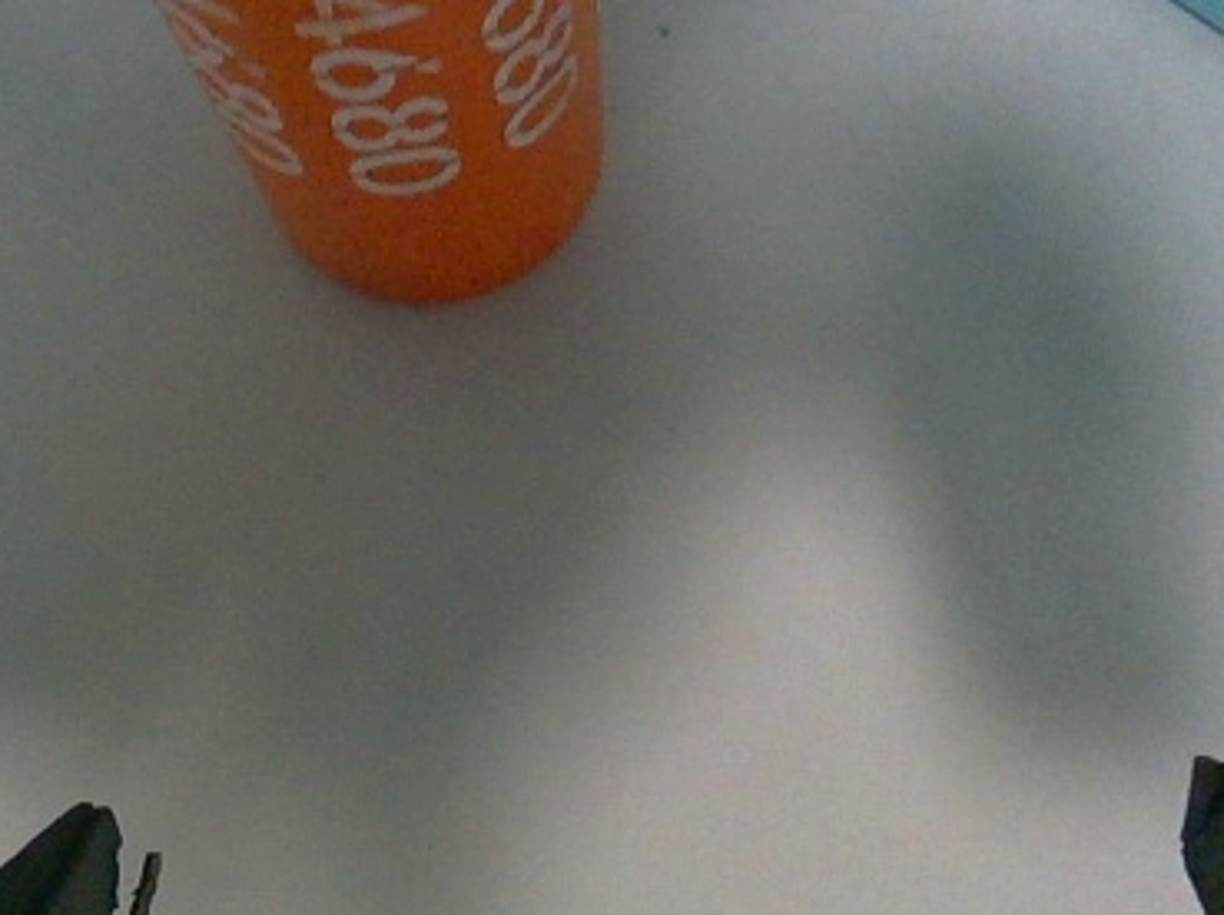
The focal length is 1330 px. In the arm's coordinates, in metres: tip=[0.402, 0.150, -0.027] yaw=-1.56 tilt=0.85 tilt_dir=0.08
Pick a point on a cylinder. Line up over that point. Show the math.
Cylinder: pixel (356, 11)
Going straight down, the gripper lands at: (595, 867)
Error right in the image ≈ -0.020 m
Error up in the image ≈ 0.069 m
Image right, in the arm's axes = (cos(yaw), sin(yaw)) = (cos(-1.56), sin(-1.56)) = (0.011, -1.000)
Image up, in the arm's axes = (-sin(yaw), cos(yaw)) = (1.000, 0.011)
Move = error right * image right + error up * image up = -0.020 * (0.011, -1.000) + 0.069 * (1.000, 0.011) = (0.069, 0.021) m
Goal = tip + move = (0.402, 0.150) + (0.069, 0.021) = (0.471, 0.171) m
Distance to move = sqrt(0.069^2 + 0.021^2) = 0.072 m
Lined up before moving (within 0.02 m)? 0.072 >= 0.02, so no
